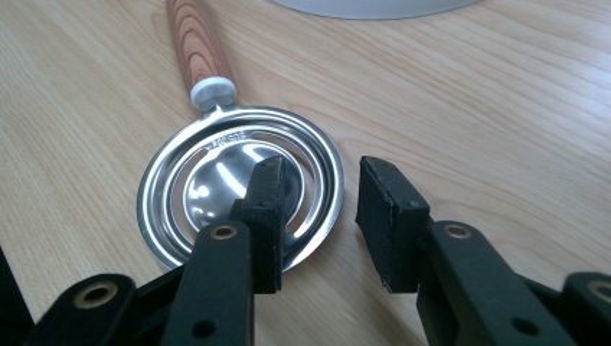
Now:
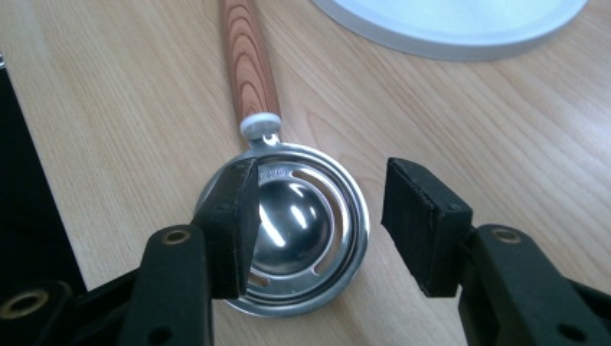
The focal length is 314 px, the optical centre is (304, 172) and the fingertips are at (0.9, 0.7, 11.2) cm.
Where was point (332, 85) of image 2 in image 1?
[310, 71]
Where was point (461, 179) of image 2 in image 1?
[489, 129]
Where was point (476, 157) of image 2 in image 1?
[499, 102]
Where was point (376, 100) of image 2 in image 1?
[363, 72]
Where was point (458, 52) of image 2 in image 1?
[439, 3]
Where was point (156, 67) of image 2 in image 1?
[115, 103]
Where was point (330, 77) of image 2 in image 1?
[306, 63]
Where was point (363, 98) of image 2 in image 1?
[348, 75]
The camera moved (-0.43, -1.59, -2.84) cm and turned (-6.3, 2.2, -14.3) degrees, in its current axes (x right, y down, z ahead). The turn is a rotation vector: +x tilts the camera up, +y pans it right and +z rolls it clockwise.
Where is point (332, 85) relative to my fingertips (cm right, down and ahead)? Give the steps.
Same point in image 1: (310, 71)
Lens distortion: small
Without the rotation = (310, 71) rotated by (6.3, -2.2, 14.3) degrees = (328, 35)
Parallax in y = 35 - 85 = -50 px
Pixels from centre = 35 - 172 = -137 px
Depth = (focal length * move down - pixels from centre * move ahead) / parallax = (314 * (-1.59) - (-137) * (-2.84)) / (-50) = (-499.26 - 389.08) / (-50) = -888.34 / (-50) = 17.8 cm
Right of the camera = (x - centre x) * depth / focal length = (332 - 304) * 17.8 / 314 = 1.6 cm
Down from the camera = (y - centre y) * depth / focal length = (85 - 172) * 17.8 / 314 = -4.9 cm
Offset = (right, down, depth) - fingertips = (1.6, -4.9, 17.8) - (0.9, 0.7, 11.2) = (0.7, -5.6, 6.6) cm
If I closed now, would that point be between the fingertips? no
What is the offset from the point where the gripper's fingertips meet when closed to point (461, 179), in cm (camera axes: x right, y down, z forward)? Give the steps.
Same point in image 1: (489, 129)
Lens distortion: small
Without the rotation = (489, 129) rotated by (6.3, -2.2, 14.3) degrees = (485, 141)
Parallax in y = 141 - 179 = -38 px
Pixels from centre = 141 - 172 = -31 px
Depth = (focal length * move down - pixels from centre * move ahead) / parallax = (314 * (-1.59) - (-31) * (-2.84)) / (-38) = (-499.26 - 88.04) / (-38) = -587.3 / (-38) = 15.5 cm
Right of the camera = (x - centre x) * depth / focal length = (461 - 304) * 15.5 / 314 = 7.8 cm
Down from the camera = (y - centre y) * depth / focal length = (179 - 172) * 15.5 / 314 = 0.3 cm
Offset = (right, down, depth) - fingertips = (7.8, 0.3, 15.5) - (0.9, 0.7, 11.2) = (6.9, -0.4, 4.3) cm
If I closed now, would that point be between the fingertips? no
